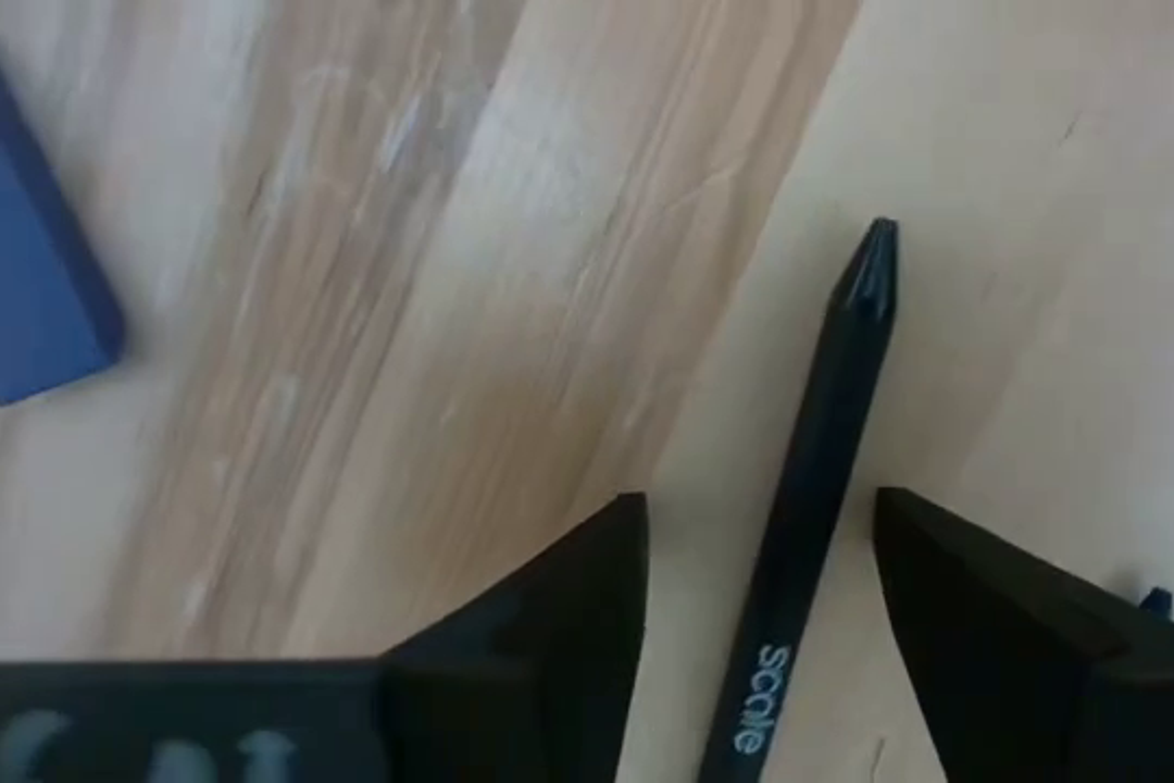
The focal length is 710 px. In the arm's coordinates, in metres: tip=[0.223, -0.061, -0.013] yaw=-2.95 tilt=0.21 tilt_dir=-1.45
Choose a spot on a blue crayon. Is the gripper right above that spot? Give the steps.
Blue crayon: pixel (35, 275)
Where the gripper would land: (759, 521)
Gap right in the image: about -0.106 m
Gap up in the image: about 0.039 m
Image right, in the arm's axes = (cos(yaw), sin(yaw)) = (cos(-2.95), sin(-2.95)) = (-0.982, -0.190)
Image up, in the arm's axes = (-sin(yaw), cos(yaw)) = (0.190, -0.982)
Move = gap right * image right + gap up * image up = -0.106 * (-0.982, -0.190) + 0.039 * (0.190, -0.982) = (0.112, -0.018) m
Goal = tip + move = (0.223, -0.061) + (0.112, -0.018) = (0.335, -0.079) m
Distance to move = sqrt(0.112^2 + (-0.018)^2) = 0.113 m
Lined up (within 0.02 m)? 0.113 >= 0.02, so no
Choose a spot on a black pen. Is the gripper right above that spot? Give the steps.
Black pen: pixel (807, 490)
Where the gripper would land: (759, 521)
Gap right in the image: about 0.007 m
Gap up in the image: about 0.006 m
Image right, in the arm's axes = (cos(yaw), sin(yaw)) = (cos(-2.95), sin(-2.95)) = (-0.982, -0.190)
Image up, in the arm's axes = (-sin(yaw), cos(yaw)) = (0.190, -0.982)
Move = gap right * image right + gap up * image up = 0.007 * (-0.982, -0.190) + 0.006 * (0.190, -0.982) = (-0.006, -0.007) m
Goal = tip + move = (0.223, -0.061) + (-0.006, -0.007) = (0.217, -0.068) m
Distance to move = sqrt((-0.006)^2 + (-0.007)^2) = 0.009 m
Lined up (within 0.02 m)? 0.009 < 0.02, so yes
